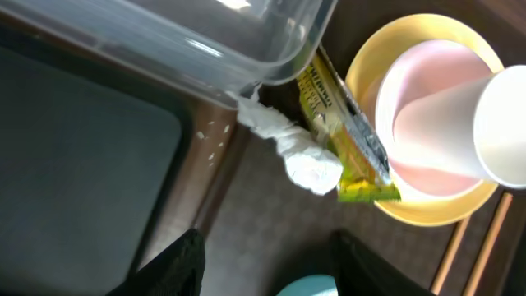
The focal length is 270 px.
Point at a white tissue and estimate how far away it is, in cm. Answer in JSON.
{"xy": [313, 165], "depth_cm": 19.7}
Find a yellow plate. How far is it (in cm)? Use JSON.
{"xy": [417, 28], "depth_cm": 23.4}
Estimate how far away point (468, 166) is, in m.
0.166
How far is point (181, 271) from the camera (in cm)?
7.2
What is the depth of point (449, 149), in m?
0.172
